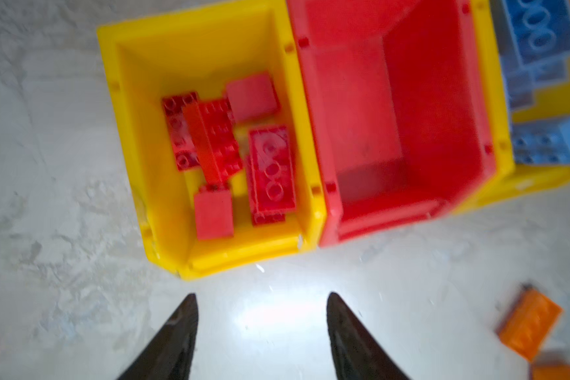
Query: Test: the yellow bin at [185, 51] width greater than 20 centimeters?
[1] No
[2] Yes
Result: [1] No
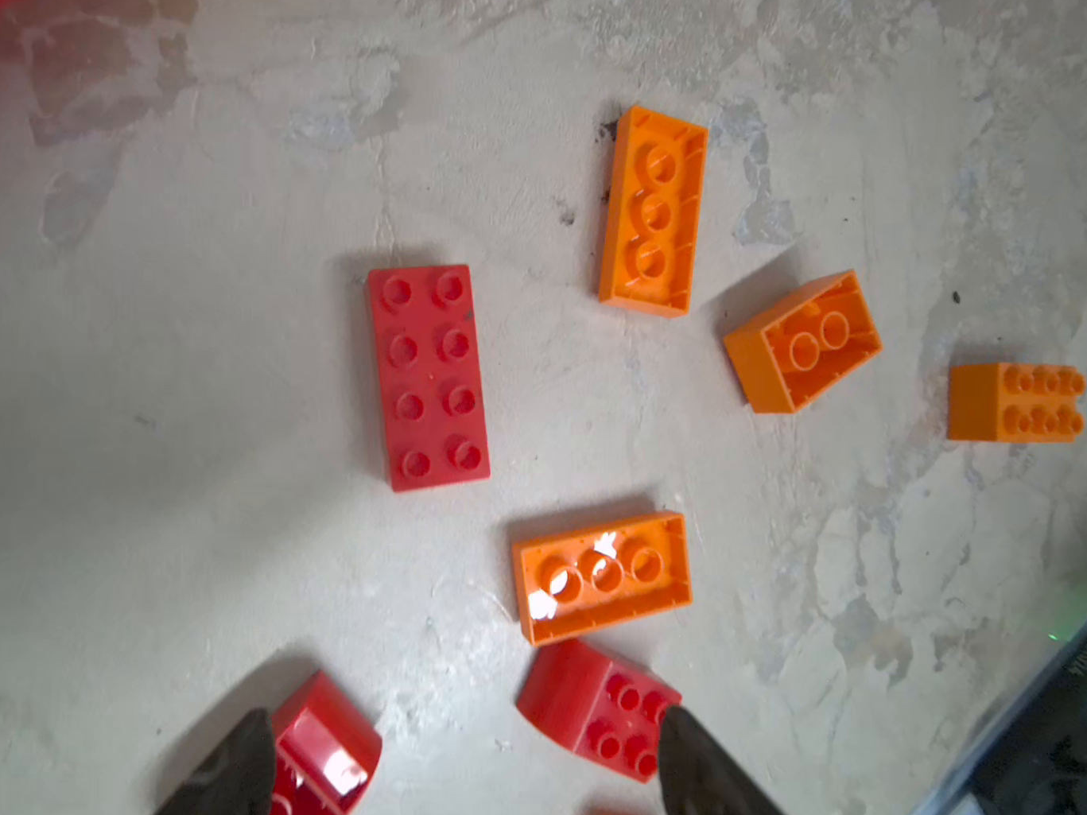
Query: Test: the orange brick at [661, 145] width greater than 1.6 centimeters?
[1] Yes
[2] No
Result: [1] Yes
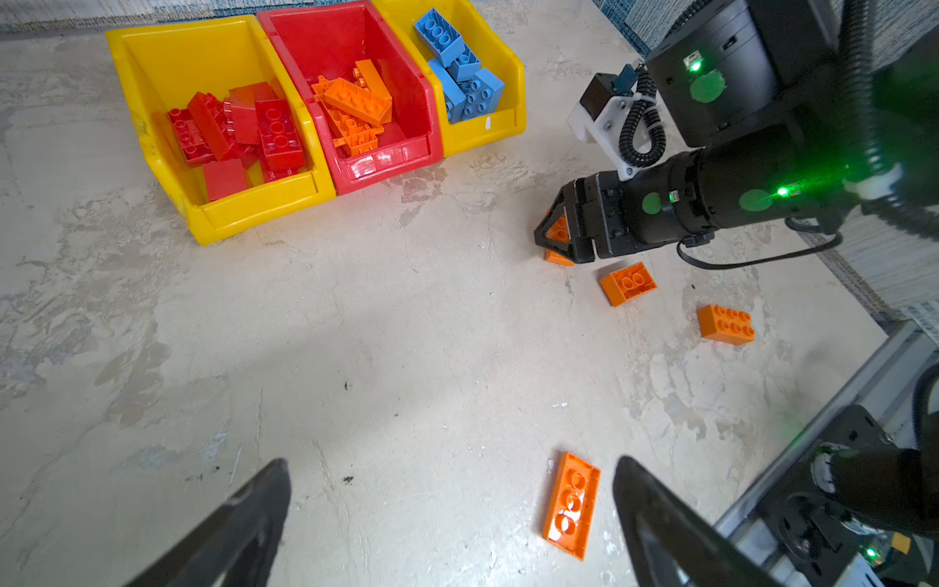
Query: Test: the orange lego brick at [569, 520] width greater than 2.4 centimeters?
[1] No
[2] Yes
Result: [2] Yes
